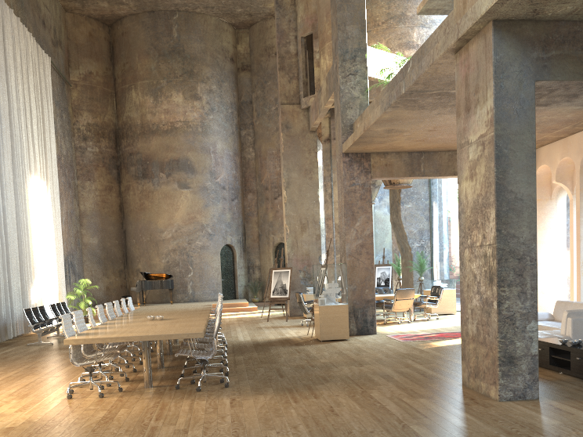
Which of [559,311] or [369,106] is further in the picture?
[369,106]

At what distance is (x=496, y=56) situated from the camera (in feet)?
23.5

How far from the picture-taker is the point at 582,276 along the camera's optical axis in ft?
43.2

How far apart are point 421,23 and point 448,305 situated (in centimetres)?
744

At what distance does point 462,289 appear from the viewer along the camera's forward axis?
799cm

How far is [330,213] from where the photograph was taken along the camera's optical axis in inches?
895

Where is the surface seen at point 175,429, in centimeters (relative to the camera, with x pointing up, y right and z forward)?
(-198, -110, 632)

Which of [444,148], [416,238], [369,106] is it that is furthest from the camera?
[416,238]

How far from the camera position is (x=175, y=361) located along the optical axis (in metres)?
11.5

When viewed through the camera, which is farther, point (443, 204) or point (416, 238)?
point (443, 204)

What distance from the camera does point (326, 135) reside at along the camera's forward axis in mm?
22948

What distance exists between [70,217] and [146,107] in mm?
5376

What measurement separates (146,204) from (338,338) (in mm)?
16114

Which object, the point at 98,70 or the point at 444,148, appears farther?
the point at 98,70

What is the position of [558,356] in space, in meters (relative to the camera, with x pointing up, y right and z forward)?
(-1.76, 3.43, 8.58)

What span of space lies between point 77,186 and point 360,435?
23.7 meters

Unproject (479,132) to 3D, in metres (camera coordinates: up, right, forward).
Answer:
(0.90, 2.00, 7.51)

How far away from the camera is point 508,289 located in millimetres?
6994

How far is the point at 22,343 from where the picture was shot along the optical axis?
1616 cm

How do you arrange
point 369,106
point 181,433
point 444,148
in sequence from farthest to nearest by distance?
point 444,148 → point 369,106 → point 181,433

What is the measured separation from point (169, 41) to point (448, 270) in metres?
15.7

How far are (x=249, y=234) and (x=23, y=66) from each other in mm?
11923

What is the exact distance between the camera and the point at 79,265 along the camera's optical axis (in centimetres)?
2667
